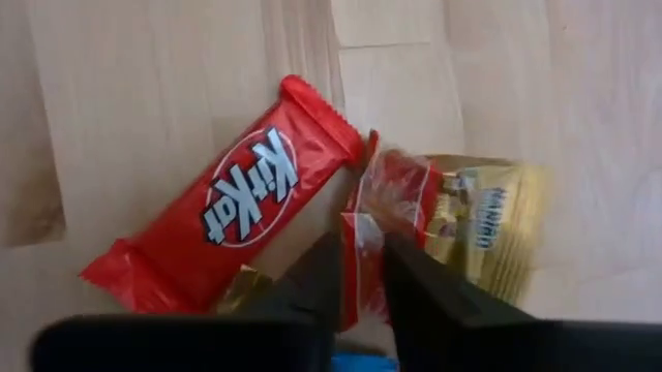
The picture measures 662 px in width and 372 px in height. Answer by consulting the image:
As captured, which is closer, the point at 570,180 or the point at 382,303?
the point at 382,303

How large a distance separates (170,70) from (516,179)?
11.4 centimetres

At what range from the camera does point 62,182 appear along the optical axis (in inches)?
3.99

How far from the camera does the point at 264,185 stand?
0.105 m

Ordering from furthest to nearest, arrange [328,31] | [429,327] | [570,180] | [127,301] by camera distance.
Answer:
[570,180]
[328,31]
[127,301]
[429,327]

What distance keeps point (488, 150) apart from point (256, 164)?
0.092m

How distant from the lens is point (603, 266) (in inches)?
5.85

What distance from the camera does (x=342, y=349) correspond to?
0.121 meters

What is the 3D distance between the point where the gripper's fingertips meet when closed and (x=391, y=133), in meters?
0.043

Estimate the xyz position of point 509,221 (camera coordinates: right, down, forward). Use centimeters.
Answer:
(5.3, 1.0, 10.0)

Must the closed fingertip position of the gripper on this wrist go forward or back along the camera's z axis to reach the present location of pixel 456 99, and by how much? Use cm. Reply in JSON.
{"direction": "forward", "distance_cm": 2.3}

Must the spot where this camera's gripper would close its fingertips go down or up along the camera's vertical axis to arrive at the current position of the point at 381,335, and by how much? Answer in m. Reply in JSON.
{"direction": "down", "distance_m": 0.036}

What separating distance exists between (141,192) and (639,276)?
212 mm

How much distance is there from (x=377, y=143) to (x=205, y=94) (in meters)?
0.060

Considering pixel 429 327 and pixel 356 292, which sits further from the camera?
pixel 356 292

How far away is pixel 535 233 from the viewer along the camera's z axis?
10.5 cm

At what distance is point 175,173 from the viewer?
108 mm

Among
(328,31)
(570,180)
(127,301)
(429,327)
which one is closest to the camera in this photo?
(429,327)

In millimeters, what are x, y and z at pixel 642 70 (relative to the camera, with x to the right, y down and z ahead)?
(143, -54, 154)

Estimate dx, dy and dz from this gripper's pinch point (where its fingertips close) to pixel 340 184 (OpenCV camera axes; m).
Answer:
(-0.008, -0.020, 0.011)

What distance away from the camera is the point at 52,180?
101 millimetres

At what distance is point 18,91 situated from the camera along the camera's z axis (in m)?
0.099

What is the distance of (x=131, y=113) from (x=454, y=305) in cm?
10.7

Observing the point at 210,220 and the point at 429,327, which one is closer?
the point at 429,327

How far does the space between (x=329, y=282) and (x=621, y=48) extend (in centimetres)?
17.5

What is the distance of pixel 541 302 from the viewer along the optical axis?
0.141 metres

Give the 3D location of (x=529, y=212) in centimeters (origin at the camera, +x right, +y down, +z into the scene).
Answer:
(6.0, 0.8, 10.3)
